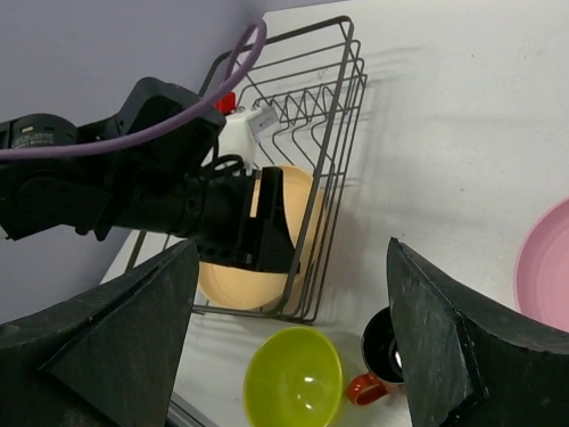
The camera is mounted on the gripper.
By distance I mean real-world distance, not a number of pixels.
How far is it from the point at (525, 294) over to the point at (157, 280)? 38.0 cm
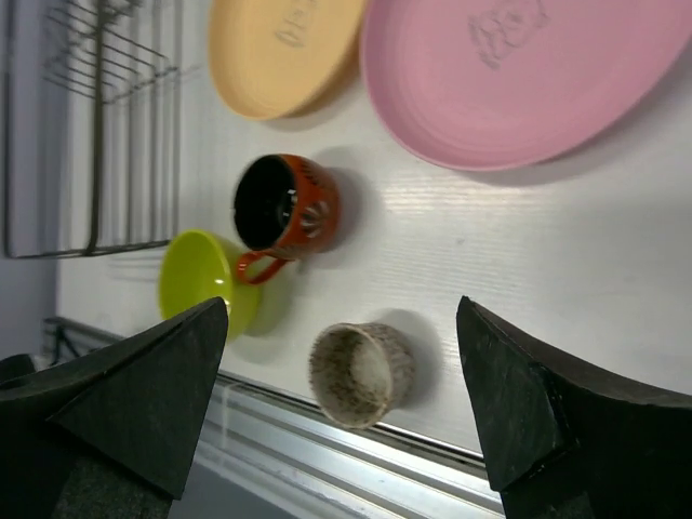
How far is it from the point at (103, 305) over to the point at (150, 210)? 18.3 cm
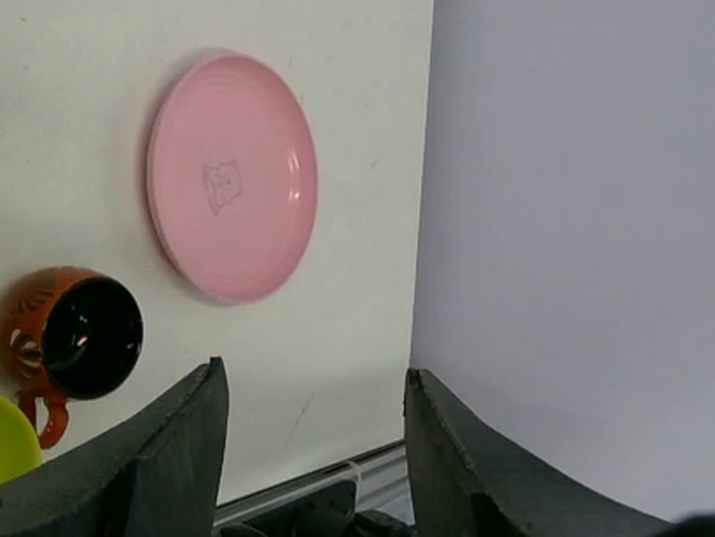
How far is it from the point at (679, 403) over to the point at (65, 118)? 68.6 cm
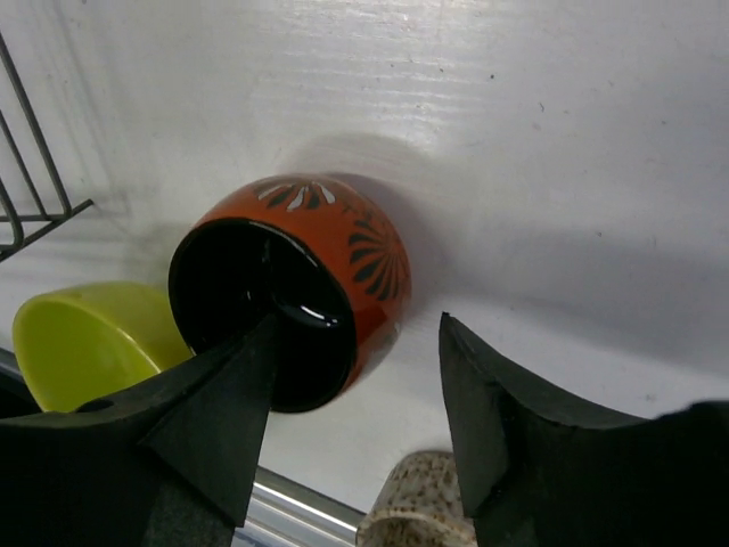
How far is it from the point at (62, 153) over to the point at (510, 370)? 25.0 cm
